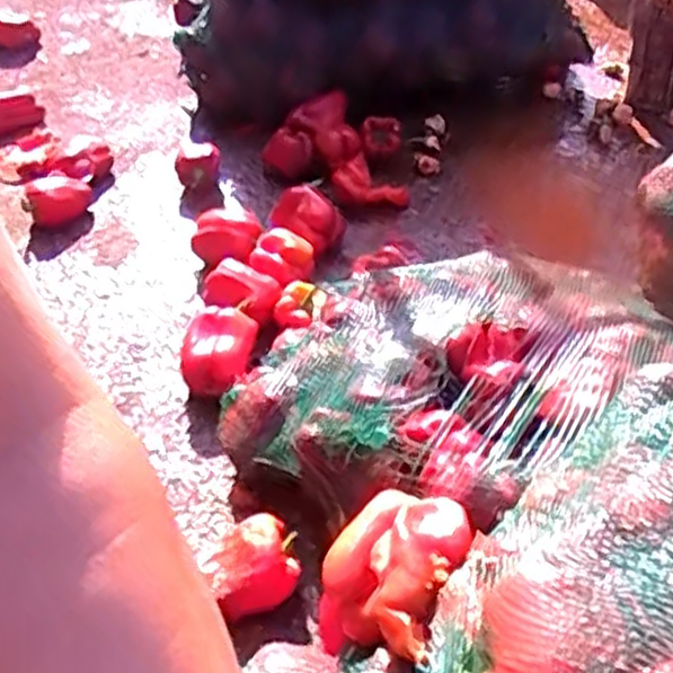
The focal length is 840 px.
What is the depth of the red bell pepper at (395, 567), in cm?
72.6
